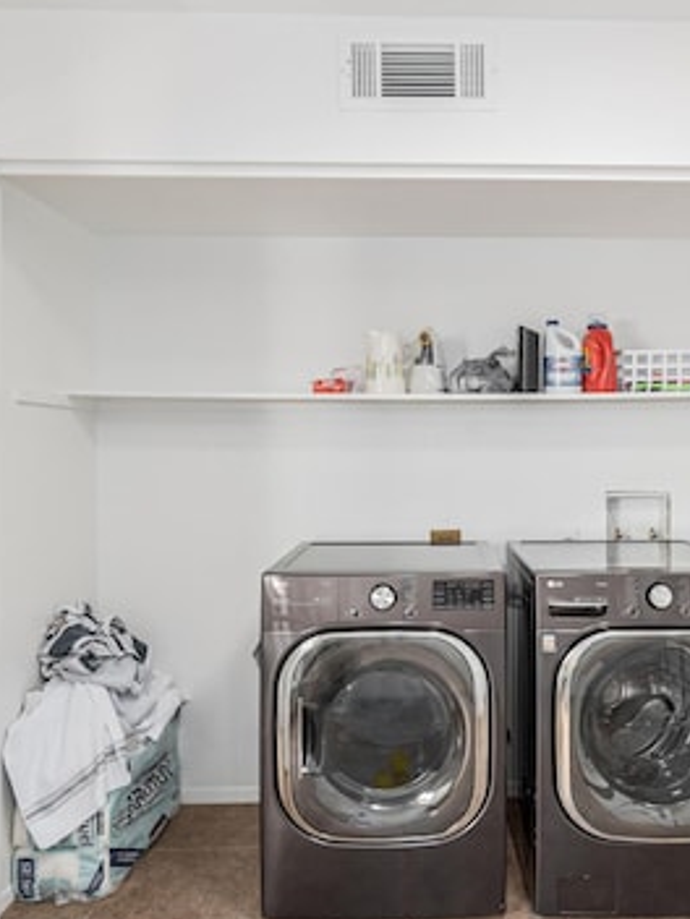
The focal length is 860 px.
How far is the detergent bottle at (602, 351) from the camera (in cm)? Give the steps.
Opposite edges: (599, 319), (599, 393)
Real span ≈ 25.7 cm
Span in the image = 393 − 319 = 74 px
Depth = focal length × real span / span in the image = 860 × 25.7 / 74 = 298.7 cm
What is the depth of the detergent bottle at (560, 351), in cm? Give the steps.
Opposite edges: (558, 319), (558, 394)
Real span ≈ 25.7 cm
Span in the image = 394 − 319 = 75 px
Depth = focal length × real span / span in the image = 860 × 25.7 / 75 = 294.7 cm
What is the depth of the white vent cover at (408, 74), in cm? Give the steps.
Opposite edges: (347, 71), (486, 71)
Real span ≈ 36.6 cm
Span in the image = 486 − 347 = 139 px
Depth = focal length × real span / span in the image = 860 × 36.6 / 139 = 226.4 cm
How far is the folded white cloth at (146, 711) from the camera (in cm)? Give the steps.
Opposite edges: (127, 742), (184, 692)
Real span ≈ 24.6 cm
Span in the image = √((184 − 127)² + (742 − 692)²) = 76 px
Depth = focal length × real span / span in the image = 860 × 24.6 / 76 = 278.4 cm
